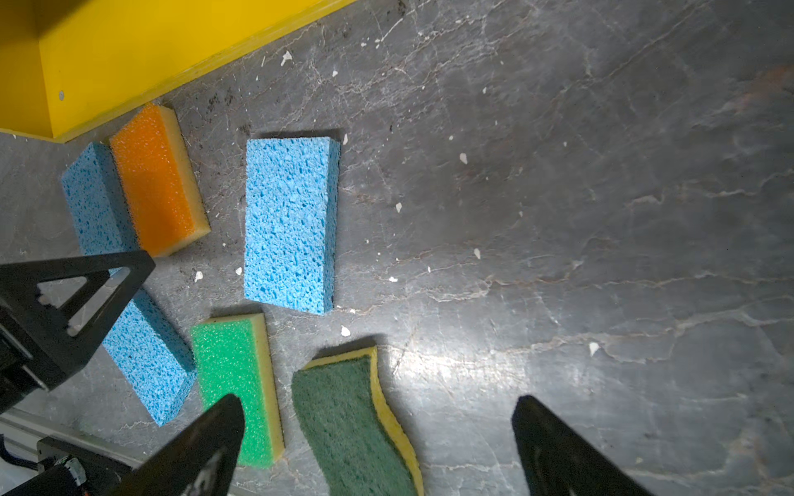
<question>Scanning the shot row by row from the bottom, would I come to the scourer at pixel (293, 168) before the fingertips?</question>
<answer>No.</answer>
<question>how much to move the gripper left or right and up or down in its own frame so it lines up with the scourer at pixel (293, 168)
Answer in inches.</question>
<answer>2.4 inches to the left, then 1.8 inches up.</answer>
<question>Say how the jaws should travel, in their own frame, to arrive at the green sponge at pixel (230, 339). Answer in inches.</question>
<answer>4.8 inches to the left, then 3.1 inches down, then 4.5 inches forward.</answer>
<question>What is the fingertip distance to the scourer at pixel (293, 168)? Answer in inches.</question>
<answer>Around 6.4 inches.</answer>
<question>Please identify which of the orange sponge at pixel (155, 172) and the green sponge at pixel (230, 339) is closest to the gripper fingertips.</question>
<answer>The green sponge.</answer>
